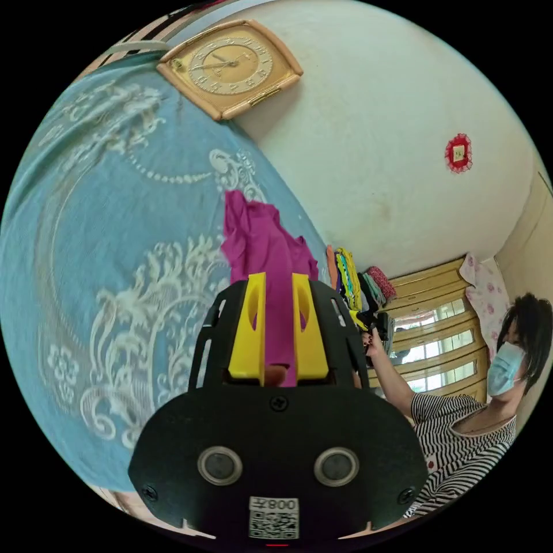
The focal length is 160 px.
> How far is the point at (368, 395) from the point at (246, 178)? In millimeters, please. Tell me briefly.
Approximately 655 millimeters.
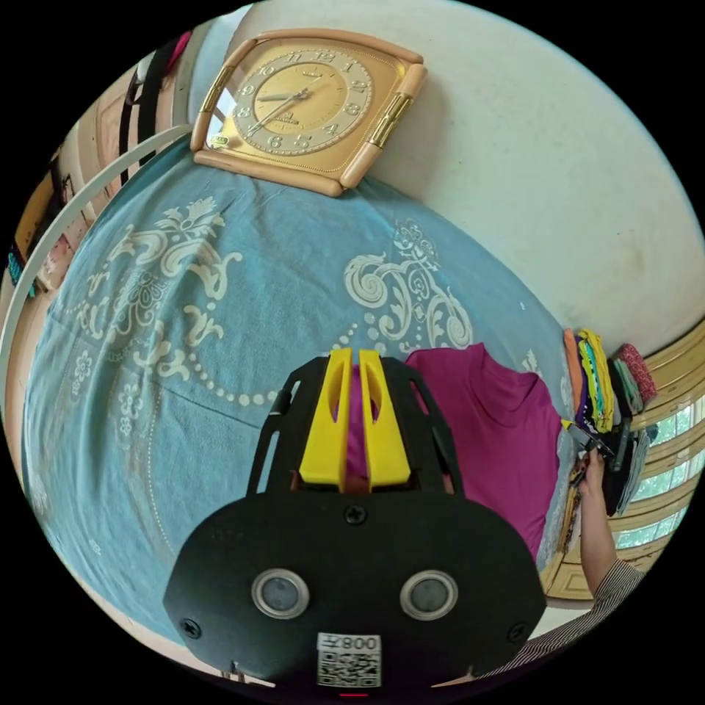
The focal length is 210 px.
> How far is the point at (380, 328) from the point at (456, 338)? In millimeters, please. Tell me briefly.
Approximately 172 millimeters.
